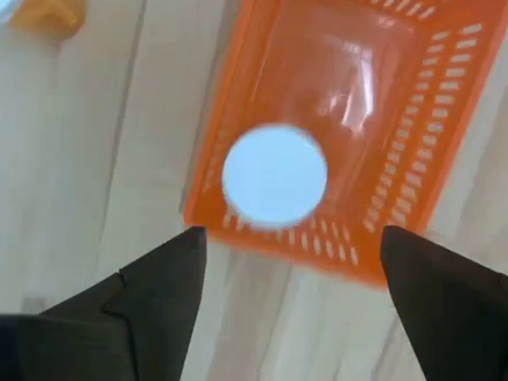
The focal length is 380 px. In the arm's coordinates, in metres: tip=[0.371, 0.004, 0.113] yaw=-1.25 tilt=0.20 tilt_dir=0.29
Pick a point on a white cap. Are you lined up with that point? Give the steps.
White cap: pixel (274, 172)
Going straight down, the gripper lands at: (283, 198)
Gap right in the image ≈ -0.004 m
Gap up in the image ≈ 0.011 m
Image right, in the arm's axes = (cos(yaw), sin(yaw)) = (cos(-1.25), sin(-1.25)) = (0.315, -0.949)
Image up, in the arm's axes = (-sin(yaw), cos(yaw)) = (0.949, 0.315)
Move = gap right · image right + gap up · image up = -0.004 · (0.315, -0.949) + 0.011 · (0.949, 0.315) = (0.009, 0.007) m
Target = tip + move = (0.371, 0.004) + (0.009, 0.007) = (0.380, 0.011) m
Length of the move = √(0.009² + 0.007²) = 0.011 m
Lined up (within 0.02 m)? 0.011 < 0.02, so yes
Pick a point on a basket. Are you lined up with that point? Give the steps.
Basket: pixel (364, 46)
Going straight down, the gripper lands at: (283, 198)
Gap right in the image ≈ 0.051 m
Gap up in the image ≈ 0.075 m
Image right, in the arm's axes = (cos(yaw), sin(yaw)) = (cos(-1.25), sin(-1.25)) = (0.315, -0.949)
Image up, in the arm's axes = (-sin(yaw), cos(yaw)) = (0.949, 0.315)
Move = gap right · image right + gap up · image up = 0.051 · (0.315, -0.949) + 0.075 · (0.949, 0.315) = (0.087, -0.025) m
Target = tip + move = (0.371, 0.004) + (0.087, -0.025) = (0.458, -0.021) m
Length of the move = √(0.087² + (-0.025)²) = 0.091 m
Lined up (within 0.02 m)? 0.091 ≥ 0.02, so no
